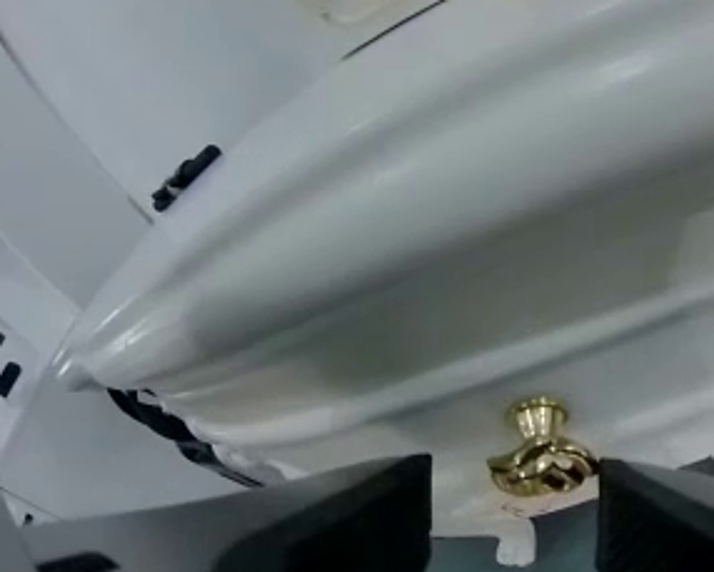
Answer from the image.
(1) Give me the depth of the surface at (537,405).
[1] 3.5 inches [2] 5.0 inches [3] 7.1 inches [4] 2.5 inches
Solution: 1
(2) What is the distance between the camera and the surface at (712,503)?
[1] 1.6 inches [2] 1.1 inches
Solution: 1
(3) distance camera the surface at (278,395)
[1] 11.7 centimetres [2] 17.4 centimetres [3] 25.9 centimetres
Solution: 1
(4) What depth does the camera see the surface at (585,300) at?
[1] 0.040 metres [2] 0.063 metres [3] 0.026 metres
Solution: 2
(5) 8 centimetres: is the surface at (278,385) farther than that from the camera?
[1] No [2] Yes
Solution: 2
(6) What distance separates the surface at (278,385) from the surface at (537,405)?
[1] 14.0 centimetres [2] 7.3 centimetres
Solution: 2
